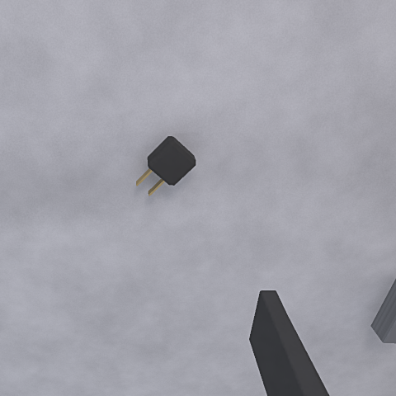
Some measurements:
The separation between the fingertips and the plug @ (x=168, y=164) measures 5.5in.
